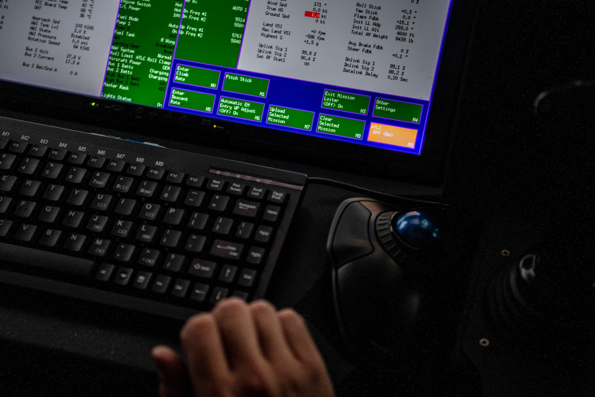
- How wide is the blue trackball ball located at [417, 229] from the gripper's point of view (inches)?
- 2.0 in
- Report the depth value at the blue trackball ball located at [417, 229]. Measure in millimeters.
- 565 mm
